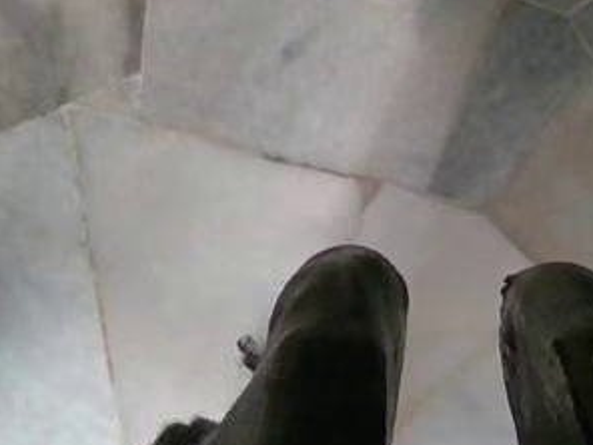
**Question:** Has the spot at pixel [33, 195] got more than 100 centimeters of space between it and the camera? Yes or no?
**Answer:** No

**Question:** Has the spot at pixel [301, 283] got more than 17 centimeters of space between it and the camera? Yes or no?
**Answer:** No

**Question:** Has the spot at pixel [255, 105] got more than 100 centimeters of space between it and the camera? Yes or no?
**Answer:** No

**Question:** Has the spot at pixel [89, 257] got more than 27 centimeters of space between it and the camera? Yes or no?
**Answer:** Yes

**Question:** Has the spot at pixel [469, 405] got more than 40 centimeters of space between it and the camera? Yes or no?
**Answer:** Yes

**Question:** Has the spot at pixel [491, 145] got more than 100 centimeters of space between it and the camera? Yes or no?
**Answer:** No

